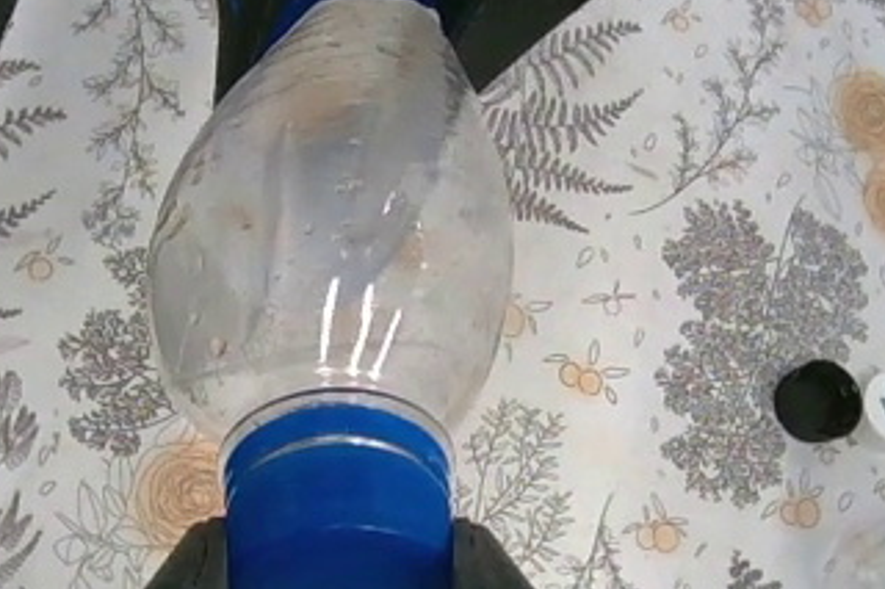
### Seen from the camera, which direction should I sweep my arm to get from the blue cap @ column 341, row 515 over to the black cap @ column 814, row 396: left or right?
right

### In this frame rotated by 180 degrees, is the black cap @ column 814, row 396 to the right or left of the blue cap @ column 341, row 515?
left

